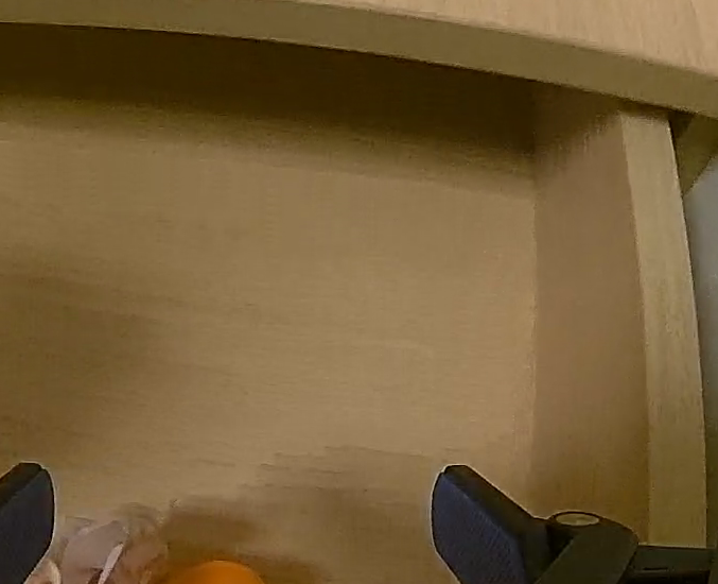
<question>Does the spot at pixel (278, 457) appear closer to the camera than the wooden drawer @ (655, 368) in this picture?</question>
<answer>nope</answer>
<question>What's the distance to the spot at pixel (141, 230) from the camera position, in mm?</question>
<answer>283 millimetres</answer>
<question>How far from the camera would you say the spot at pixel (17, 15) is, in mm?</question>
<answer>188 millimetres</answer>
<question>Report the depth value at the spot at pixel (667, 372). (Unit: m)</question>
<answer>0.187 metres</answer>
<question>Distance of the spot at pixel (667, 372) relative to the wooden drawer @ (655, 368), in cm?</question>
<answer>0.3 centimetres</answer>
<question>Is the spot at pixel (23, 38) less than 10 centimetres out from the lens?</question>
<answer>nope</answer>
